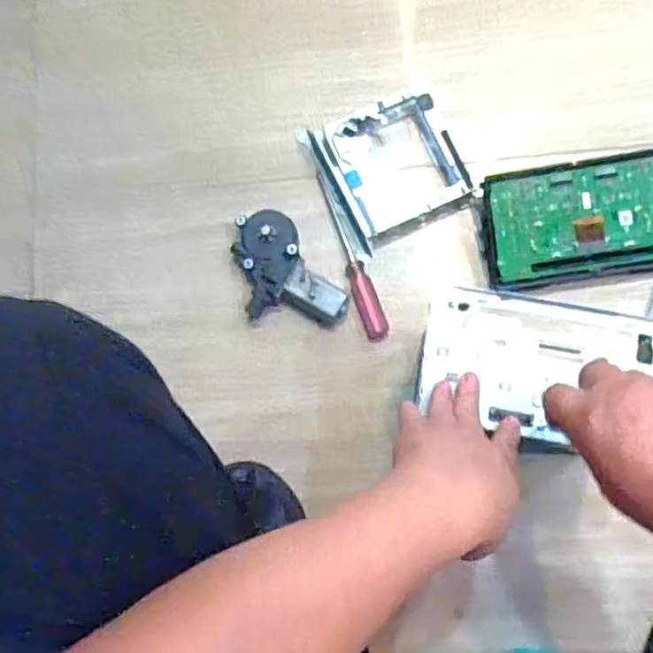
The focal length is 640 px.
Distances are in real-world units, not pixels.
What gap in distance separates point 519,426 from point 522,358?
0.186 ft

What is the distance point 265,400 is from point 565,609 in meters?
0.37

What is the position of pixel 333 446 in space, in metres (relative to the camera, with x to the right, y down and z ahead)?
(0.007, 0.129, 0.689)

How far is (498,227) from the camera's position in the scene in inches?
26.54

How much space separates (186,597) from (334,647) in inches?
2.79

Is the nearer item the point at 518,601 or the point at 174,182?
the point at 518,601

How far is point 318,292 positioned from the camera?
0.68 meters

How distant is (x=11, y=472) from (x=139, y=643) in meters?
0.15

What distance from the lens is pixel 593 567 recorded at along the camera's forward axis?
2.099ft

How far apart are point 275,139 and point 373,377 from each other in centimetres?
31.4

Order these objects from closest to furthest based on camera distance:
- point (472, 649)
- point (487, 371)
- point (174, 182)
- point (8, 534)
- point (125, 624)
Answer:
point (125, 624), point (8, 534), point (487, 371), point (472, 649), point (174, 182)

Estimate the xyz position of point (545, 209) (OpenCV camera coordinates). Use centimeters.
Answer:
(22.9, -12.3, 67.0)

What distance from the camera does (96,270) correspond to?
0.75m

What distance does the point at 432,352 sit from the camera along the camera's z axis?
52.4 centimetres

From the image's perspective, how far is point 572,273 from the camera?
0.68 meters

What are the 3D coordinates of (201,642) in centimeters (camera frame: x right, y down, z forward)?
(-5.1, 12.8, 25.8)

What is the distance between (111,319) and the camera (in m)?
0.73

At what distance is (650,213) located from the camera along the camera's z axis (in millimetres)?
668

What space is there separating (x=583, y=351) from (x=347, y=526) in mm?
298

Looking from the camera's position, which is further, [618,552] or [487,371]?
[618,552]

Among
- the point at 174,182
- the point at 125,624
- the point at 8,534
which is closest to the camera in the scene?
the point at 125,624

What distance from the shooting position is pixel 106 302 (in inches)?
29.04
